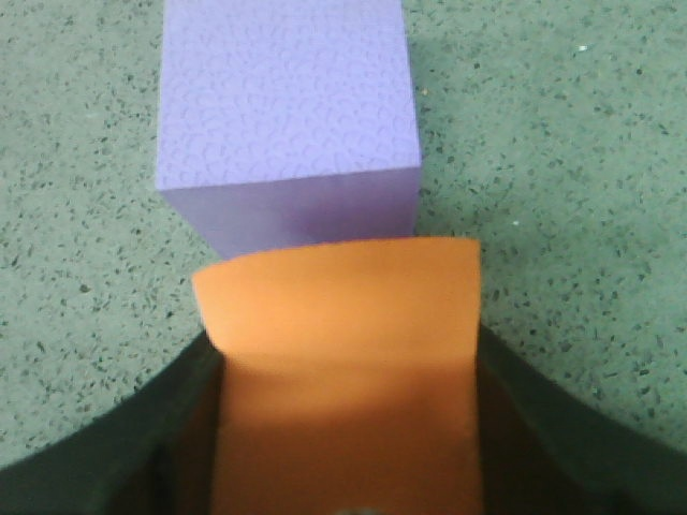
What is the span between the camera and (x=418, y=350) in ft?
0.31

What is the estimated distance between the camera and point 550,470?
2.76 inches

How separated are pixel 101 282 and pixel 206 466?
0.10 m

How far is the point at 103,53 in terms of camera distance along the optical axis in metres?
0.21

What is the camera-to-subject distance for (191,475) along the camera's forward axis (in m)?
0.08

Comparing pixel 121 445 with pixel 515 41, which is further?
pixel 515 41

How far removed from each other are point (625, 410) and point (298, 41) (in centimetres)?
13.4

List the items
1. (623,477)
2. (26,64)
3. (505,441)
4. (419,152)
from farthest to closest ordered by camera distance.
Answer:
(26,64) → (419,152) → (505,441) → (623,477)

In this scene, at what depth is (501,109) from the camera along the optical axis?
18.6cm

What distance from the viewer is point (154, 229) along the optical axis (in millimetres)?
181

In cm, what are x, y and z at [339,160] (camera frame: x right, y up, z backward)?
(-0.1, 1.6, -11.7)

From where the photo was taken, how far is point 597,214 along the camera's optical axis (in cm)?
17.0

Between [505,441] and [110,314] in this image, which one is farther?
[110,314]

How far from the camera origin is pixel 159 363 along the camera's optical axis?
165 millimetres

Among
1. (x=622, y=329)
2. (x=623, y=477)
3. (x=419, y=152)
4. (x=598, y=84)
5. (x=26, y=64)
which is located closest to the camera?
(x=623, y=477)

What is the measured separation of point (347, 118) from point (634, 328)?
10.7cm

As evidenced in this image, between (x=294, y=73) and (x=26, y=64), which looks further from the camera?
(x=26, y=64)

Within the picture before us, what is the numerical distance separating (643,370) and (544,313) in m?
0.03

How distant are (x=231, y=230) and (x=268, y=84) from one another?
0.134 feet

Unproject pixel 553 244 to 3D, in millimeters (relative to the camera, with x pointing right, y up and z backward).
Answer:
(66, -3, -168)

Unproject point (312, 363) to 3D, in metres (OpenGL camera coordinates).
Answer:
(-0.006, -0.023, -0.094)

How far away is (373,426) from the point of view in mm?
93

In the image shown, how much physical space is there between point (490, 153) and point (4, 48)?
19.7 centimetres
